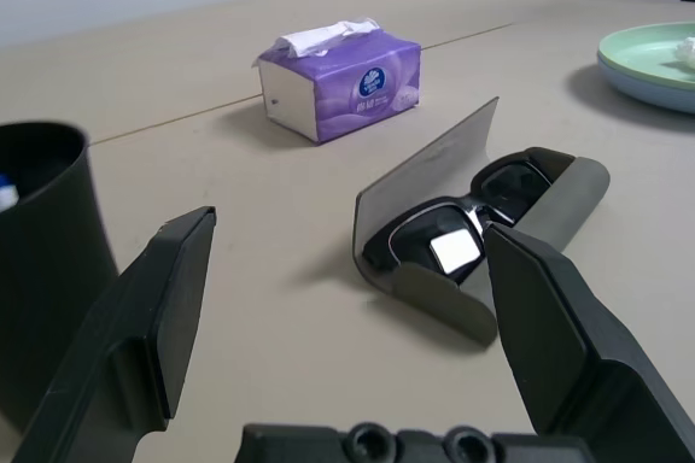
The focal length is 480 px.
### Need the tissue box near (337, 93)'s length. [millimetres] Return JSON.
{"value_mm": 147}

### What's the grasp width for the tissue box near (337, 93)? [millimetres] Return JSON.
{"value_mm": 78}

